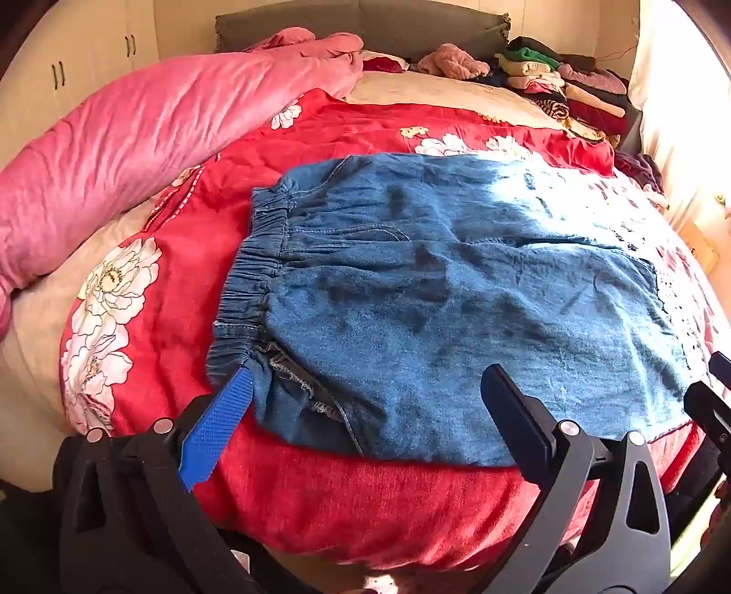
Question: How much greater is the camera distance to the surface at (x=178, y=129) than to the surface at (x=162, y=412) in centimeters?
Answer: about 16.6 cm

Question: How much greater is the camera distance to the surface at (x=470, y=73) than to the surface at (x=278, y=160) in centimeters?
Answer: about 86.3 cm

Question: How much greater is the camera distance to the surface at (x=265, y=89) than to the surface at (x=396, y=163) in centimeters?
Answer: about 15.3 cm

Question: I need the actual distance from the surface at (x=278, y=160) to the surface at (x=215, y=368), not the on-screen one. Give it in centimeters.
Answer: about 27.9 cm

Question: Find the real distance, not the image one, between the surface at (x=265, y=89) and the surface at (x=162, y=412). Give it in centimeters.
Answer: about 55.6 cm

